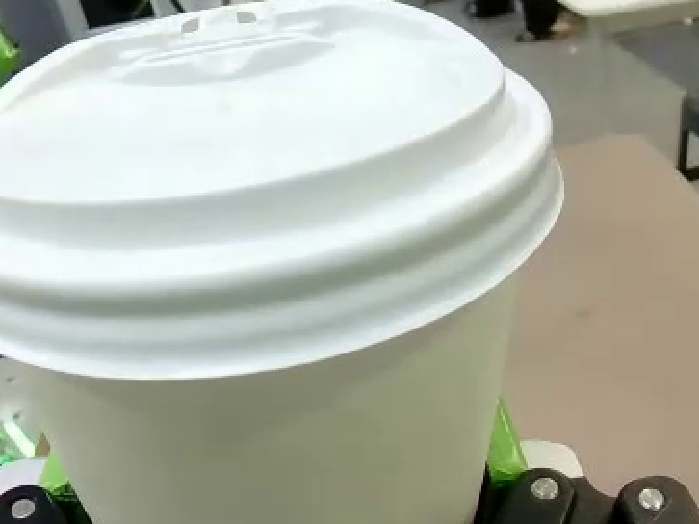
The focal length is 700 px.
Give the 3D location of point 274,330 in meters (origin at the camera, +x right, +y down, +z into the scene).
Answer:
(-0.007, 0.006, 0.062)

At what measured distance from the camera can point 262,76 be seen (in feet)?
0.27

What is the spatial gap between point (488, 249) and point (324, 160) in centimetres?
2.0

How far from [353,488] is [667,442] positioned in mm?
426

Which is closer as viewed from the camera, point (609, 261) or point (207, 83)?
point (207, 83)

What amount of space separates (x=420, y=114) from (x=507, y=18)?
5.27 m

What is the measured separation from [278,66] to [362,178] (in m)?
0.03

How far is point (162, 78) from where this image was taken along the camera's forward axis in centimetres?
8.7

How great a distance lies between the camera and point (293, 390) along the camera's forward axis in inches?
2.65

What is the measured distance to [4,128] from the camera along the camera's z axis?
80 mm

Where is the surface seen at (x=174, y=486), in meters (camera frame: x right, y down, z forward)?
(-0.019, 0.026, 0.076)

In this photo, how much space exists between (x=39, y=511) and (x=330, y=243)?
0.07m

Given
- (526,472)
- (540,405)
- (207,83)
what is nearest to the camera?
(207,83)

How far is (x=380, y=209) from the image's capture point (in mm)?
65

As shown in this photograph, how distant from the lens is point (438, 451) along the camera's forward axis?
0.277 feet

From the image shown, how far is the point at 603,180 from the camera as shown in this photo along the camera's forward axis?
0.75 metres

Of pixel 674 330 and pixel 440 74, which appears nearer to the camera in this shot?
pixel 440 74

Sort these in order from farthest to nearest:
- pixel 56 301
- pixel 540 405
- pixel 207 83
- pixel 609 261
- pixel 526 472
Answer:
pixel 609 261, pixel 540 405, pixel 526 472, pixel 207 83, pixel 56 301

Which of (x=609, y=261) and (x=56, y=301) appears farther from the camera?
(x=609, y=261)

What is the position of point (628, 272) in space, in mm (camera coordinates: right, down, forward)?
(252, 12, 601)

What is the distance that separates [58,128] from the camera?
0.254 ft

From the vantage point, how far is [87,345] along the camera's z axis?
6.4 cm

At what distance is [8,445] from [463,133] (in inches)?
30.87
